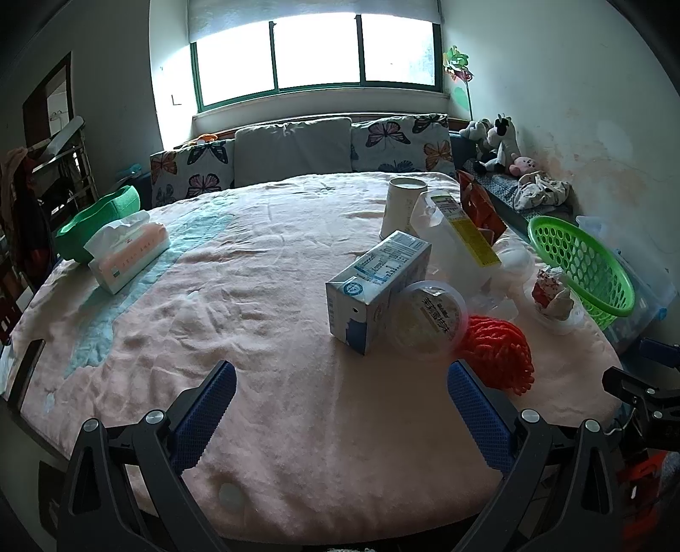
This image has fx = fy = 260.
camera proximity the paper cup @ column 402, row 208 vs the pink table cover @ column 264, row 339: The pink table cover
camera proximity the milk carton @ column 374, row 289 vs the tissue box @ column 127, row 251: The milk carton
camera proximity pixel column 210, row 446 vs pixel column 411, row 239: Pixel column 210, row 446
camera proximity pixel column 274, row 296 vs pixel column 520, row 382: Pixel column 520, row 382
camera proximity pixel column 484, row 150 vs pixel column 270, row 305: Pixel column 270, row 305
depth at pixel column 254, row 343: 9.3in
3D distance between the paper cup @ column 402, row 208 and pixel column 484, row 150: 52.0in
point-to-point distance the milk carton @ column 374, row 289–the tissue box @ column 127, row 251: 16.3in
